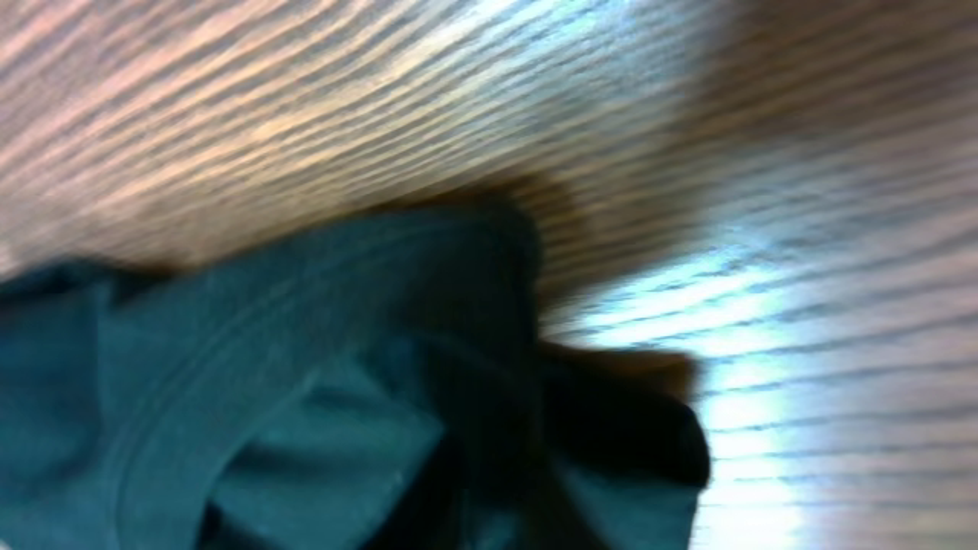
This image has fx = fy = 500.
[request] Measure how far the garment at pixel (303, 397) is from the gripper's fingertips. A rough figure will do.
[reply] 5 cm.
